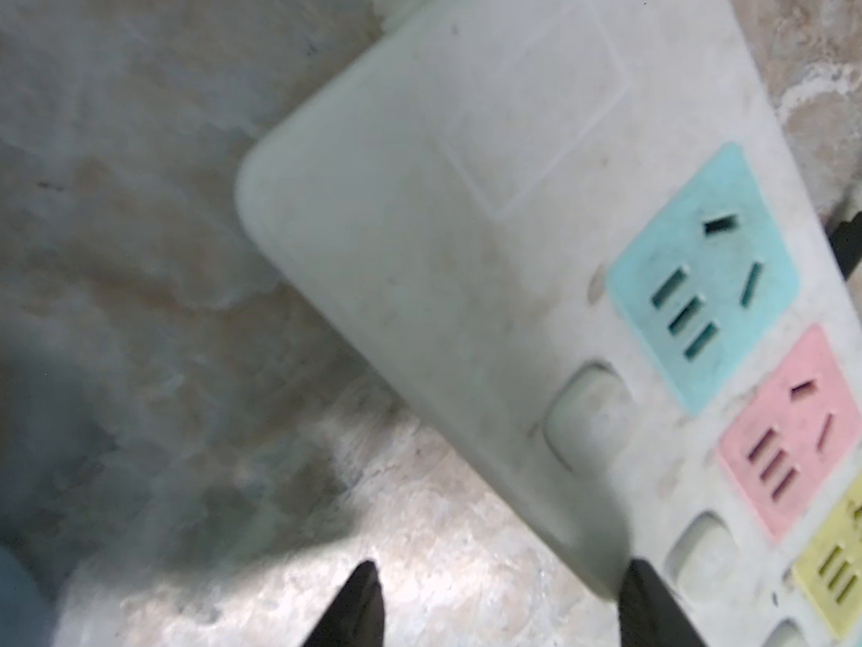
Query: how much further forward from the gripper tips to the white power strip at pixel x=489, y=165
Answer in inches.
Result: 0.4 in
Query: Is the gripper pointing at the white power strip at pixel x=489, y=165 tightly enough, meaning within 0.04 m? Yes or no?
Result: no
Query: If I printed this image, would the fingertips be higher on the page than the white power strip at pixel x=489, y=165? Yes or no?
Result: no
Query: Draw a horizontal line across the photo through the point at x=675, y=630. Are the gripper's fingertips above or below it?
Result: above
